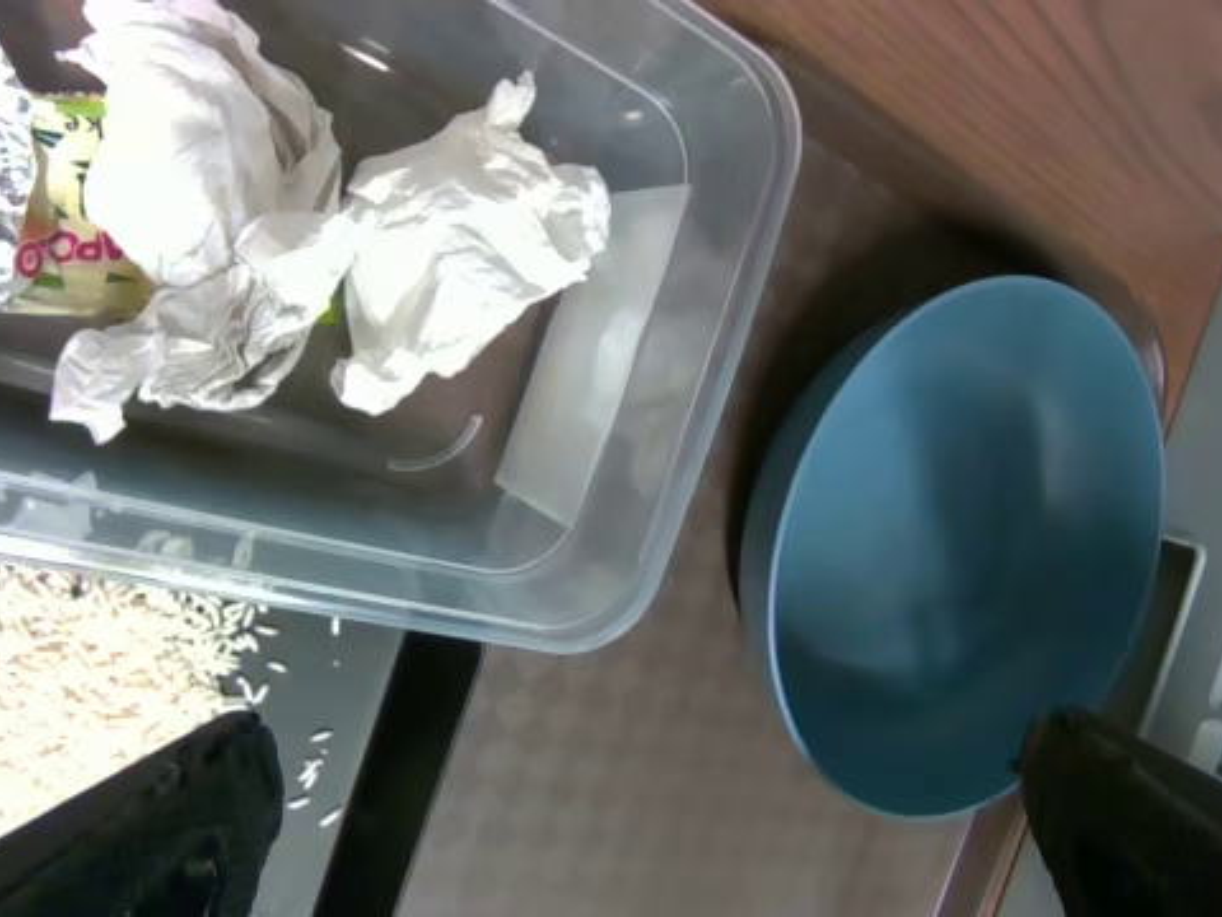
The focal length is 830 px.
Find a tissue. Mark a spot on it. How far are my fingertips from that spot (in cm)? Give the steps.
Where the fingertips would meet: pixel (636, 753), depth ≈ 9.5 cm
Tissue: pixel (482, 220), depth ≈ 18.4 cm
Ahead = object depth − fingertip depth = 18.4 − 9.5 = 8.9 cm
Right of the fingertips ≈ -3.5 cm
Down from the fingertips ≈ -8.7 cm
Total distance = √(ahead² + right² + down²) = √(8.9² + (-3.5)² + (-8.7)²) = 12.9 cm
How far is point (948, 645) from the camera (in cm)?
36.1
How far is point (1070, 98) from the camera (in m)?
0.352
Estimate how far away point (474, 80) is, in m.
0.201
